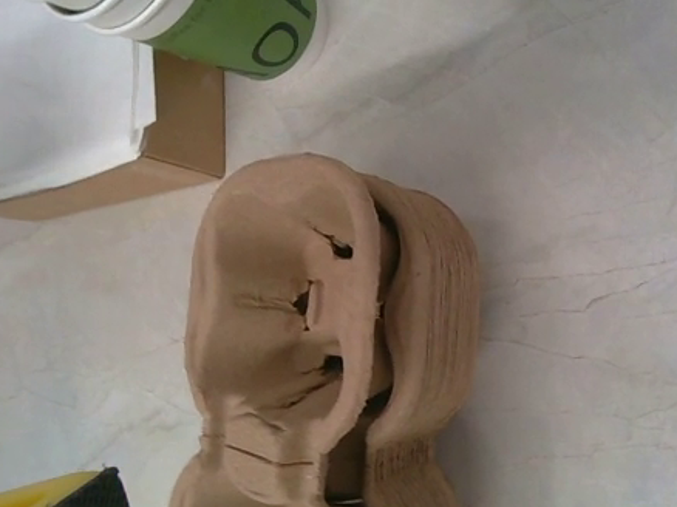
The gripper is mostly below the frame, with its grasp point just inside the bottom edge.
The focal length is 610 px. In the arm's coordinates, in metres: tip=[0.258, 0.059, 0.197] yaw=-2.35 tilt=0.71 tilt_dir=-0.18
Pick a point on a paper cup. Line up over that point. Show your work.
Paper cup: pixel (235, 6)
Where the gripper would land: (616, 393)
Offset right in the picture ≈ -0.154 m
Offset up in the picture ≈ 0.182 m
Picture right, in the arm's axes = (cos(yaw), sin(yaw)) = (cos(-2.35), sin(-2.35)) = (-0.703, -0.711)
Picture up, in the arm's axes = (-sin(yaw), cos(yaw)) = (0.711, -0.703)
Move = offset right * picture right + offset up * picture up = -0.154 * (-0.703, -0.711) + 0.182 * (0.711, -0.703) = (0.238, -0.018) m
Target = tip + move = (0.258, 0.059) + (0.238, -0.018) = (0.496, 0.041) m
Length of the move = sqrt(0.238^2 + (-0.018)^2) = 0.239 m
Lined up before the move (within 0.02 m)? 0.239 >= 0.02, so no
